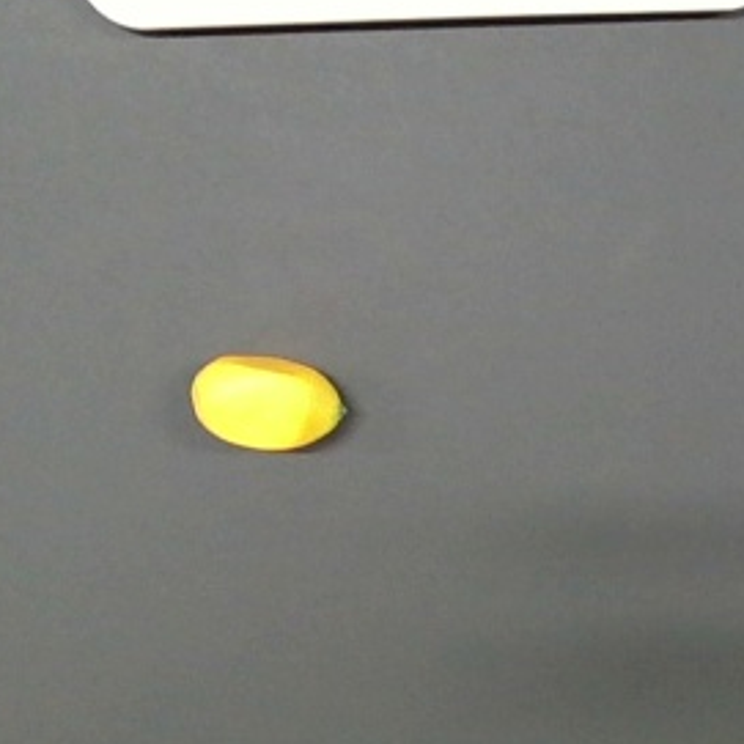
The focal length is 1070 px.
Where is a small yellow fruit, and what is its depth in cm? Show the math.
Position in the image: (267, 404)
Edge pixels: (190, 403), (347, 403)
Size in the image = 347 - 190 = 157 px
True size ~ 8.9 cm
Distance from the camera = focal length * true size / size in the image = 1070 * 8.9 / 157 = 60.7 cm
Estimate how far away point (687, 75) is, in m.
0.57
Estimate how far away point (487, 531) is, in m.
0.66
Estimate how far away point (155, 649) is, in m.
0.68
